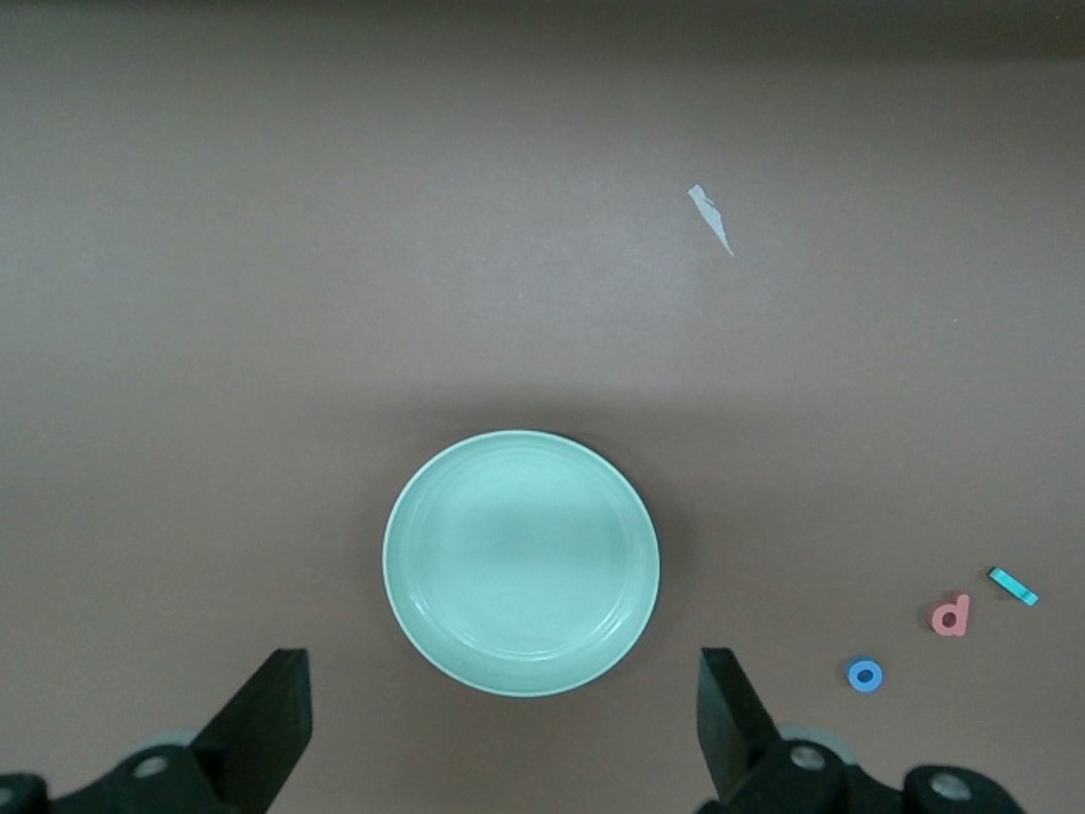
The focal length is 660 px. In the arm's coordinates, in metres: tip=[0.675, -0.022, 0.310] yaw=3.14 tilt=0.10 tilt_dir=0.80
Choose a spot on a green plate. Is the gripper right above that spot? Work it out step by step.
Green plate: pixel (523, 558)
Spot straight below the gripper: (561, 437)
Error right in the image ≈ -0.031 m
Error up in the image ≈ -0.095 m
Image right, in the arm's axes = (cos(yaw), sin(yaw)) = (cos(3.14), sin(3.14)) = (-1.000, 0.002)
Image up, in the arm's axes = (-sin(yaw), cos(yaw)) = (-0.002, -1.000)
Move = error right * image right + error up * image up = -0.031 * (-1.000, 0.002) + (-0.095) * (-0.002, -1.000) = (0.031, 0.095) m
Target = tip + move = (0.675, -0.022) + (0.031, 0.095) = (0.706, 0.073) m
Length of the move = sqrt(0.031^2 + 0.095^2) = 0.100 m
Lined up (within 0.02 m)? 0.100 >= 0.02, so no
